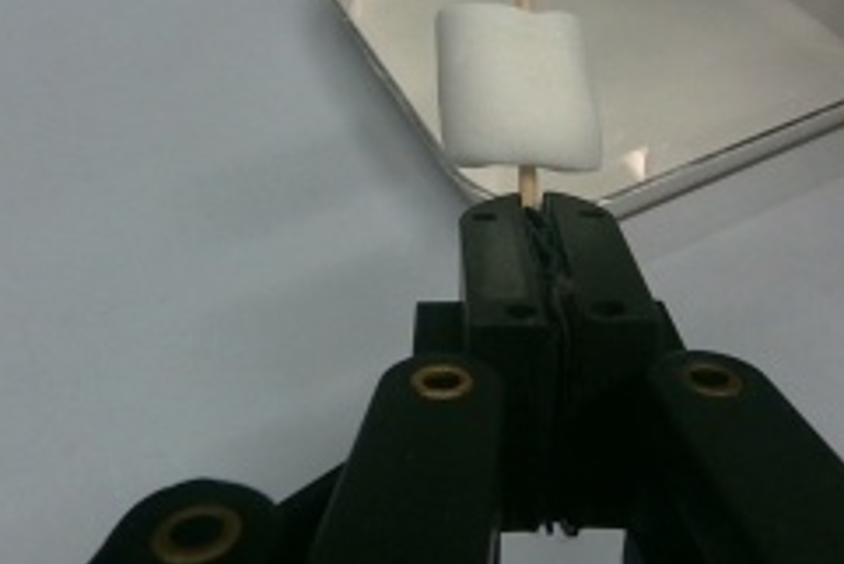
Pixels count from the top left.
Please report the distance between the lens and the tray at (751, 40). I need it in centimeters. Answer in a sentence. From the lens, the tray at (751, 40) is about 24.4 centimeters away.
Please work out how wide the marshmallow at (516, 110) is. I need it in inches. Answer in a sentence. Side to side, the width of the marshmallow at (516, 110) is about 1.1 inches.
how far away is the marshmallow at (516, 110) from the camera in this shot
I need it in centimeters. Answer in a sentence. The marshmallow at (516, 110) lies at roughly 13.2 centimeters from the camera.
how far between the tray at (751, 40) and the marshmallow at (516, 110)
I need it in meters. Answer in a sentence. The distance separating the tray at (751, 40) and the marshmallow at (516, 110) is roughly 0.146 meters.
